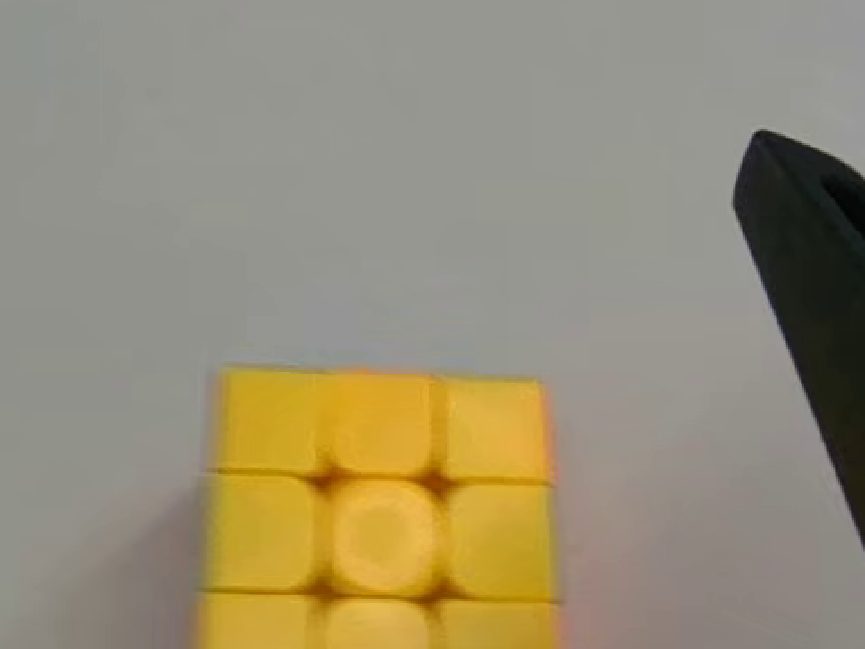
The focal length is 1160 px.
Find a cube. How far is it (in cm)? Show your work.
Pixel: (377, 585)
Edges: (206, 551), (554, 560)
Span in the image = sqrt((554 - 206)^2 + (560 - 551)^2) = 348 px
True span: about 5.4 cm
Depth = focal length * true span / span in the image = 1160 * 5.4 / 348 = 18.0 cm
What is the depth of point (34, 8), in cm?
30.3
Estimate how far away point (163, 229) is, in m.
0.273
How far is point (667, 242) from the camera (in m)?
0.270
